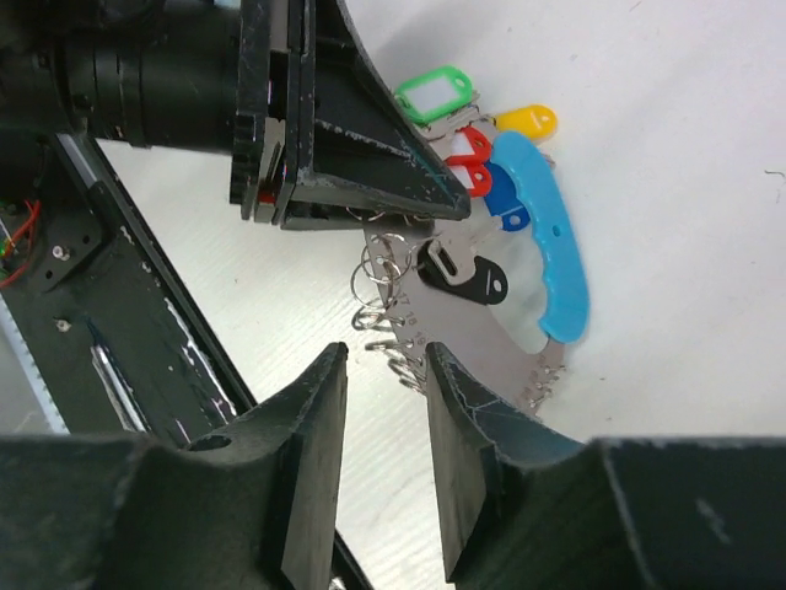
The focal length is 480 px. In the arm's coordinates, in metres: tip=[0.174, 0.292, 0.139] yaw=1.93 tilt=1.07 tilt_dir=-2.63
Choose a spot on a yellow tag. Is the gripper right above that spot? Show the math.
Yellow tag: pixel (533, 122)
Spot straight below the gripper: (422, 357)
Offset right in the picture: about 0.052 m
Offset up in the picture: about 0.134 m
Picture right, in the arm's axes = (cos(yaw), sin(yaw)) = (cos(1.93), sin(1.93)) = (-0.352, 0.936)
Picture up, in the arm's axes = (-sin(yaw), cos(yaw)) = (-0.936, -0.352)
Move = offset right * picture right + offset up * picture up = 0.052 * (-0.352, 0.936) + 0.134 * (-0.936, -0.352) = (-0.144, 0.002) m
Goal = tip + move = (0.174, 0.292) + (-0.144, 0.002) = (0.030, 0.294) m
Length of the move = sqrt((-0.144)^2 + 0.002^2) = 0.144 m
Lined up (within 0.02 m)? 0.144 >= 0.02, so no
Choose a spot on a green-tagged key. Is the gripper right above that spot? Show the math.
Green-tagged key: pixel (432, 95)
Spot straight below the gripper: (422, 357)
Offset right in the picture: about 0.004 m
Offset up in the picture: about 0.128 m
Picture right, in the arm's axes = (cos(yaw), sin(yaw)) = (cos(1.93), sin(1.93)) = (-0.352, 0.936)
Picture up, in the arm's axes = (-sin(yaw), cos(yaw)) = (-0.936, -0.352)
Move = offset right * picture right + offset up * picture up = 0.004 * (-0.352, 0.936) + 0.128 * (-0.936, -0.352) = (-0.121, -0.041) m
Goal = tip + move = (0.174, 0.292) + (-0.121, -0.041) = (0.053, 0.251) m
Length of the move = sqrt((-0.121)^2 + (-0.041)^2) = 0.128 m
Lined up (within 0.02 m)? 0.128 >= 0.02, so no
